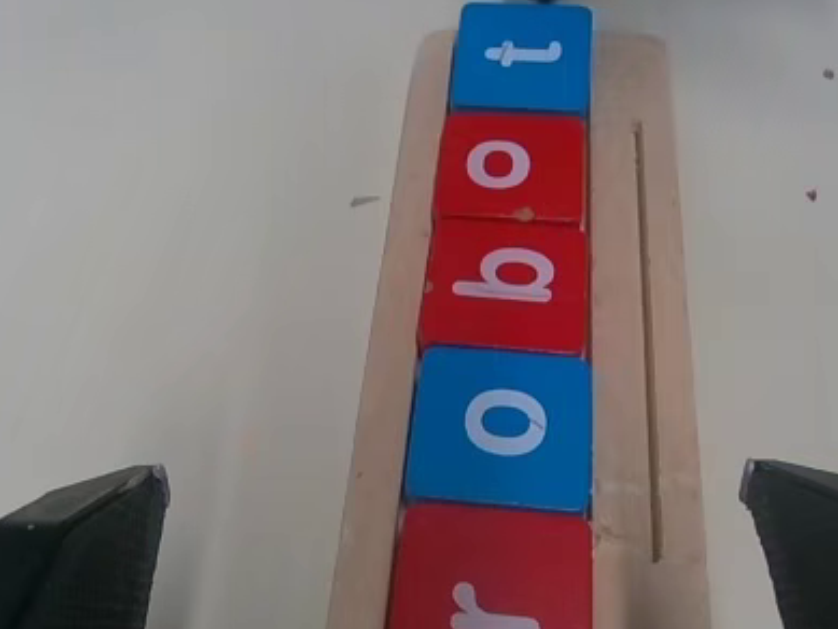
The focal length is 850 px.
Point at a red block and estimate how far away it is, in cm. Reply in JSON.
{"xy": [487, 625], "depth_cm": 11.7}
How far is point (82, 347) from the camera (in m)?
0.16
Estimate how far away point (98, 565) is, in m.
0.08
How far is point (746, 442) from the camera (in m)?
0.14
